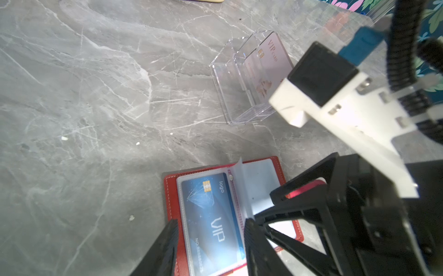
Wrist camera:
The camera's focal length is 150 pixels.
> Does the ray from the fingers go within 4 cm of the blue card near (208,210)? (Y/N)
N.
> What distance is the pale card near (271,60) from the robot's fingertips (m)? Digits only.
0.213
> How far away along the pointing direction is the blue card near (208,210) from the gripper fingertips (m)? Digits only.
0.062
